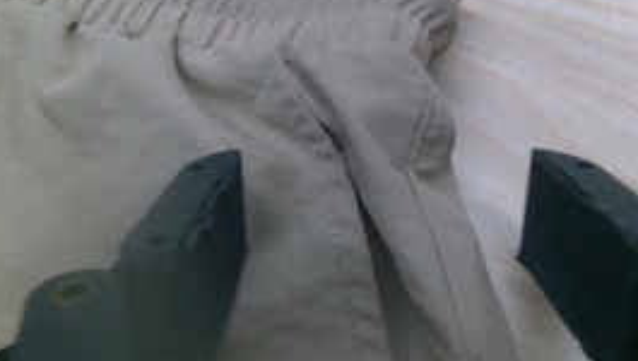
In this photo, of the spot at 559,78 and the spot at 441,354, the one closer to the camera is the spot at 441,354.
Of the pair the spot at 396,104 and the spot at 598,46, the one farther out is the spot at 598,46.
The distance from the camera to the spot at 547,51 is 14.1 cm.
